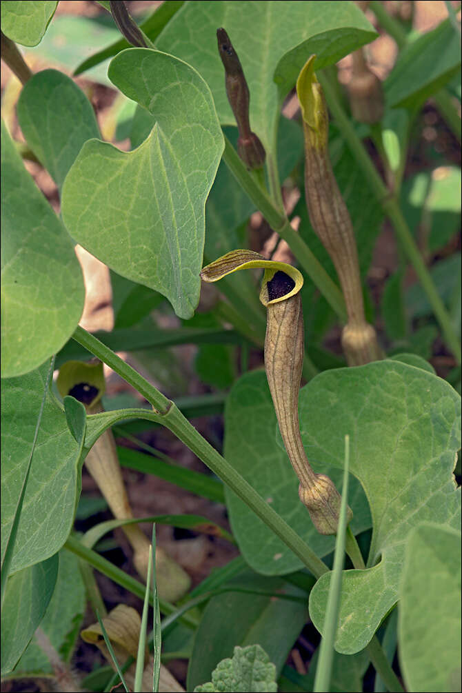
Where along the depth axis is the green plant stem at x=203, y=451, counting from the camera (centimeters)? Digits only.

18

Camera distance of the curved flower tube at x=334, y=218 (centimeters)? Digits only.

22

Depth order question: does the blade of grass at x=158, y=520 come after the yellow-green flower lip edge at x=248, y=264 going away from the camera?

yes

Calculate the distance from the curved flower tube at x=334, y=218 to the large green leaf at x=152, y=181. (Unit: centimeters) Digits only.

5

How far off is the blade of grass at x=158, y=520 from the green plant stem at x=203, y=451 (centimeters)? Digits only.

5

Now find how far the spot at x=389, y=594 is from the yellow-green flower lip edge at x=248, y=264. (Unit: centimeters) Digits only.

5

